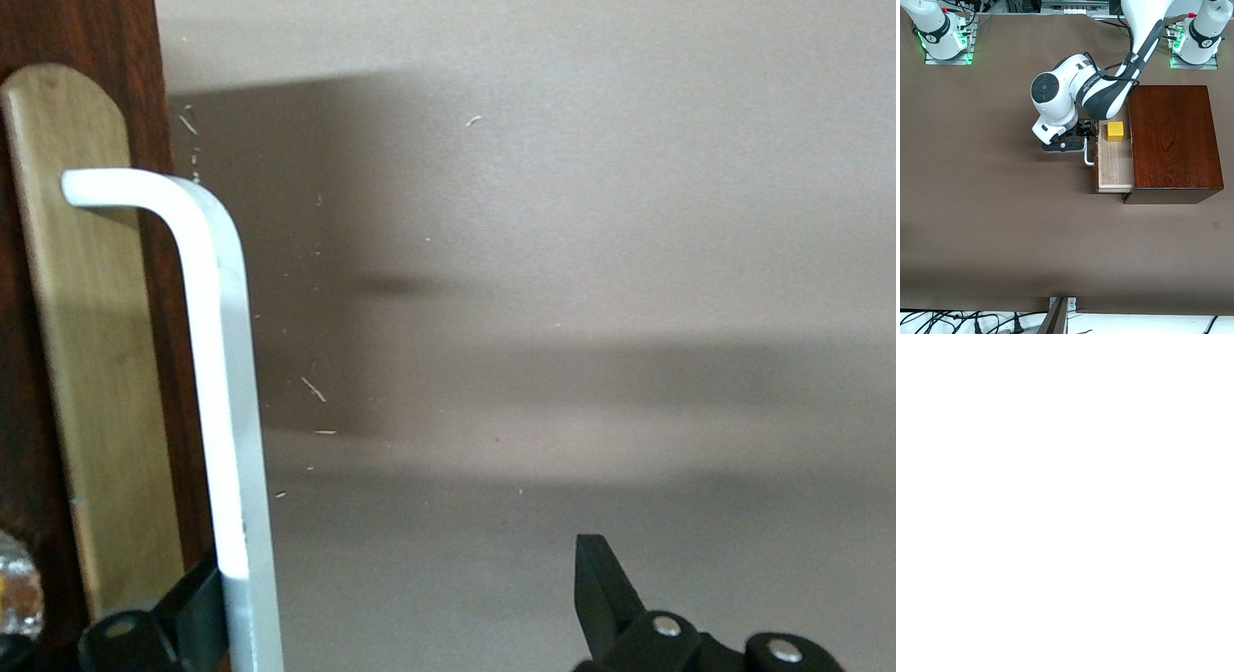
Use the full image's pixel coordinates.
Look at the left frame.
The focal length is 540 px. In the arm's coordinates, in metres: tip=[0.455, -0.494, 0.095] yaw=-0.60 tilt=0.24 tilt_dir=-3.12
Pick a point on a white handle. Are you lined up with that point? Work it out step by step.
White handle: pixel (226, 406)
Going straight down, the gripper lands at: (472, 422)
Error right in the image ≈ -0.027 m
Error up in the image ≈ 0.060 m
Image right, in the arm's axes = (cos(yaw), sin(yaw)) = (cos(-0.60), sin(-0.60)) = (0.825, -0.565)
Image up, in the arm's axes = (-sin(yaw), cos(yaw)) = (0.565, 0.825)
Move = error right × image right + error up × image up = -0.027 × (0.825, -0.565) + 0.060 × (0.565, 0.825) = (0.012, 0.065) m
New position = tip + move = (0.455, -0.494) + (0.012, 0.065) = (0.467, -0.429) m
Distance to move = √(0.012² + 0.065²) = 0.066 m
Lined up (within 0.02 m)? 0.066 ≥ 0.02, so no
